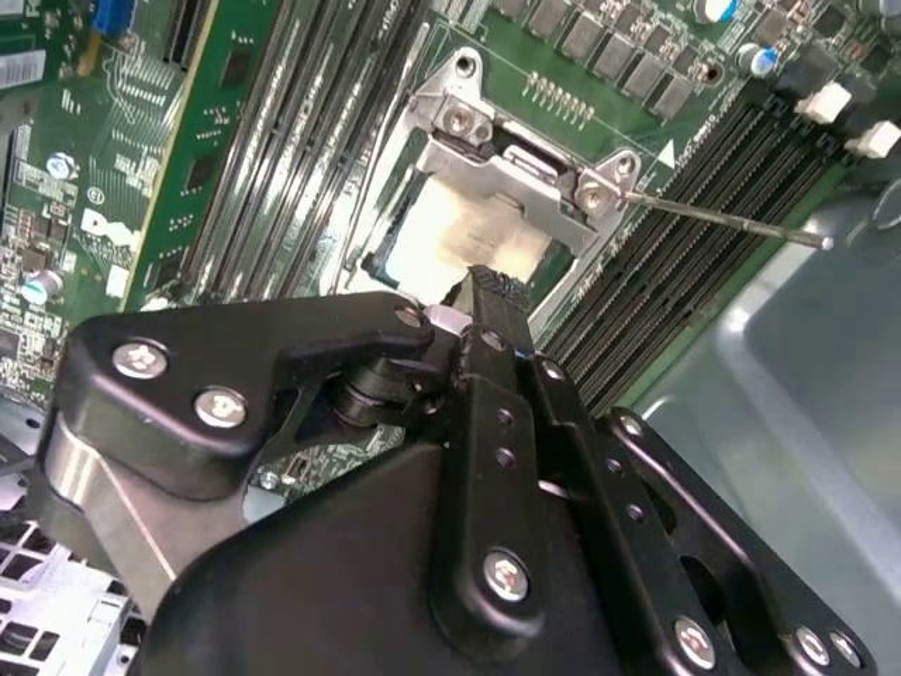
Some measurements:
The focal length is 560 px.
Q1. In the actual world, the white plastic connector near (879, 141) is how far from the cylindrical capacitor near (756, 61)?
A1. My estimate is 4.0cm.

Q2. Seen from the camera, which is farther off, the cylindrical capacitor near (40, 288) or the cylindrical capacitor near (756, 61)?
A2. The cylindrical capacitor near (40, 288) is farther.

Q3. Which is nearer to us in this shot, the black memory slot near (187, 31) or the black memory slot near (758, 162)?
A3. It's the black memory slot near (187, 31).

